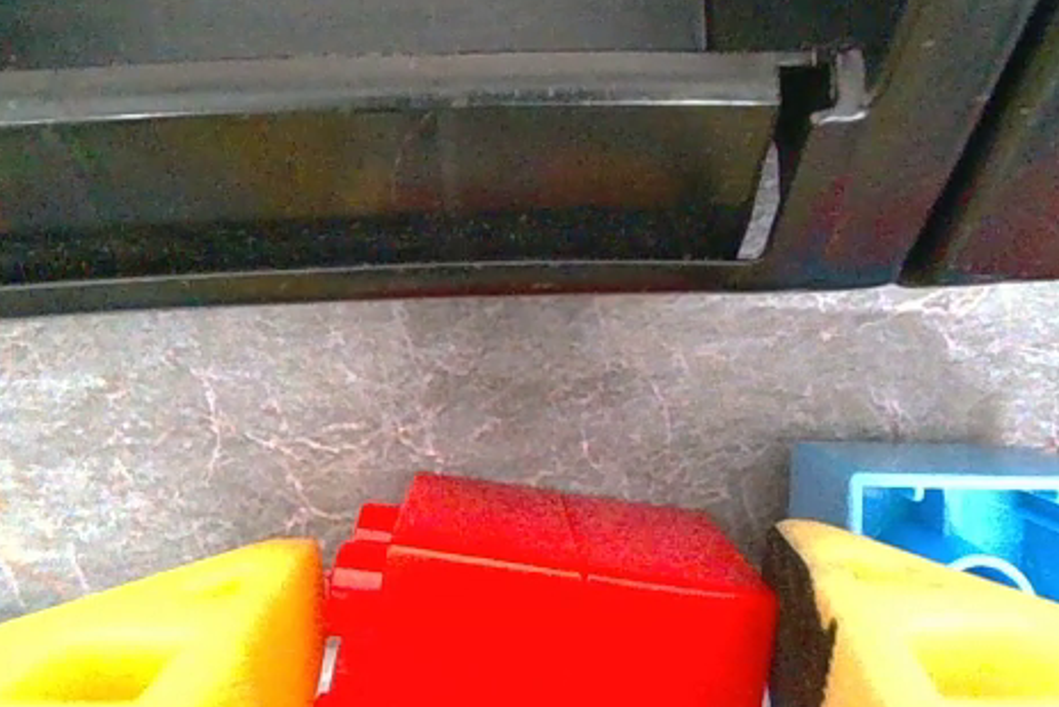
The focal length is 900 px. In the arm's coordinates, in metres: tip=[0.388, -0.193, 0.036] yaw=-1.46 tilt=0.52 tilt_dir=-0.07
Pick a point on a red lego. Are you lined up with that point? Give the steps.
Red lego: at (550, 641)
Spot straight below the gripper: (542, 577)
Gap right in the picture ≈ 0.000 m
Gap up in the picture ≈ -0.002 m
Picture right, in the arm's axes = (cos(yaw), sin(yaw)) = (cos(-1.46), sin(-1.46)) = (0.111, -0.994)
Picture up, in the arm's axes = (-sin(yaw), cos(yaw)) = (0.994, 0.111)
Move = gap right × picture right + gap up × picture up = 0.000 × (0.111, -0.994) + (-0.002) × (0.994, 0.111) = (-0.002, 0.000) m
New position = tip + move = (0.388, -0.193) + (-0.002, 0.000) = (0.386, -0.193) m
Length of the move = √((-0.002)² + 0.000²) = 0.002 m
Lined up (within 0.02 m)? 0.002 < 0.02, so yes
